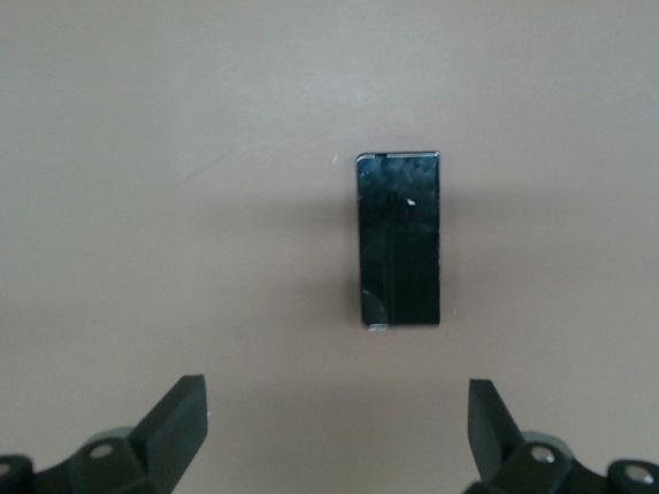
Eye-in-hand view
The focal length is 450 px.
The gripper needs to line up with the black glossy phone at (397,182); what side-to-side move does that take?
0.035 m to the right
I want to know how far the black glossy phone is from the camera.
0.378 m
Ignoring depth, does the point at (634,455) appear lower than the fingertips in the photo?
yes
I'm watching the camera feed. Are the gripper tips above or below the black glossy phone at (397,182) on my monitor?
below
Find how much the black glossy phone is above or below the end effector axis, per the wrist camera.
0.072 m up
